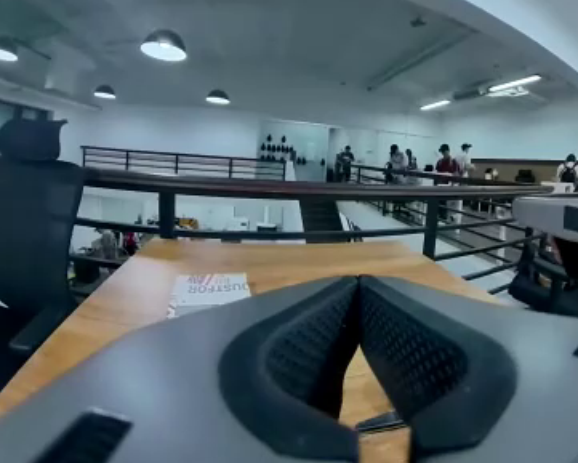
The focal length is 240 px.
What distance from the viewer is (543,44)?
0.849 m

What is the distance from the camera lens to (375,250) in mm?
951

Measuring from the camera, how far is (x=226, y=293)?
587mm

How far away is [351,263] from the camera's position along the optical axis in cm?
84.3

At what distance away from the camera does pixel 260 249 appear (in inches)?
37.64

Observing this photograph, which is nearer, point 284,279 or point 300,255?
point 284,279

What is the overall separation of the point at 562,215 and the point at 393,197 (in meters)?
1.052

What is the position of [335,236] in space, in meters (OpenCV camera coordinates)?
(0.218, 0.027, 1.170)

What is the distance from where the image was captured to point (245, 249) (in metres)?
0.952

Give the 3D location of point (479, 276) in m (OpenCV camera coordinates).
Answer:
(1.247, 0.389, 1.367)

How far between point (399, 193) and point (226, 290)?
0.912 meters

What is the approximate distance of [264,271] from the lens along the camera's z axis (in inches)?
31.10

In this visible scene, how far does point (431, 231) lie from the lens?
1.235m

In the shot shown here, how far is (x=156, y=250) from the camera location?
0.883m

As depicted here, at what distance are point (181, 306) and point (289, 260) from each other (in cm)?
41.6

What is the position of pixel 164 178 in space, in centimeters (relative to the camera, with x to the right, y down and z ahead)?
(-54.2, -19.9, 103.0)

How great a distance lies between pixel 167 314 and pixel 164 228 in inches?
25.14

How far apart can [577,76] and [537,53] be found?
822 mm

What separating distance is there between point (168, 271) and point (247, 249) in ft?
0.954
